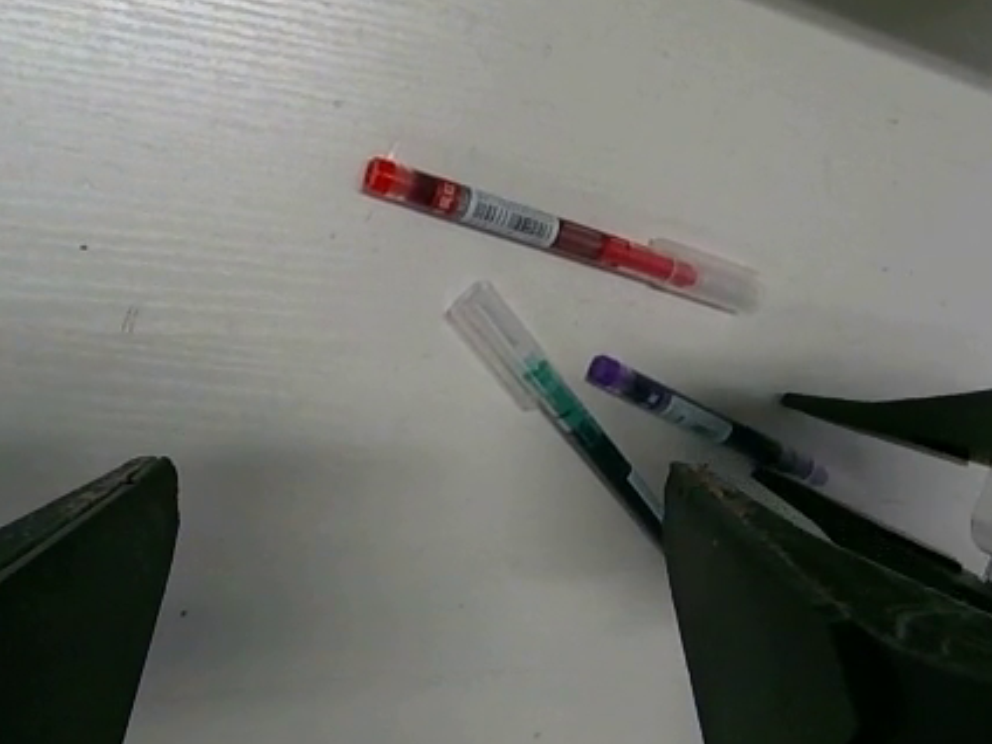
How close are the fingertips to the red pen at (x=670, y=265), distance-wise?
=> 16.7 cm
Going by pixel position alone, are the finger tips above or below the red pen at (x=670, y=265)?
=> below
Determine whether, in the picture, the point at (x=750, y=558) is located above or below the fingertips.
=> below
